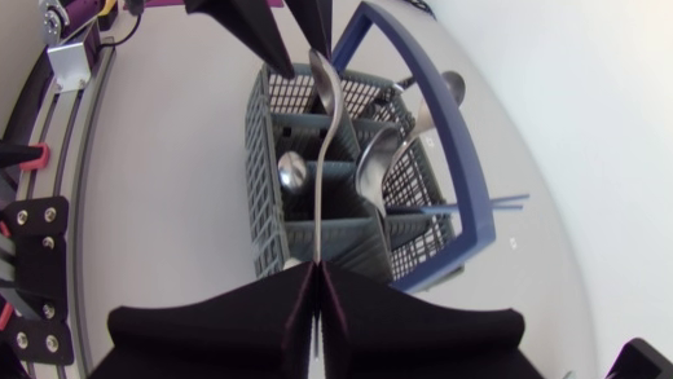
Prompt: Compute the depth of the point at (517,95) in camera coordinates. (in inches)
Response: 25.9 in

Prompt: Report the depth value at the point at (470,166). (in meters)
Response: 0.137 m

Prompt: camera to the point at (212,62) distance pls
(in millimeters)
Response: 393 mm

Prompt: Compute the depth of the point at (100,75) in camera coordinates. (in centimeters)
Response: 27.6 cm

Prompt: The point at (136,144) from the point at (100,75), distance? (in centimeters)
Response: 12.4 cm

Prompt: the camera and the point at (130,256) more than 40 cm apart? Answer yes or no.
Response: No

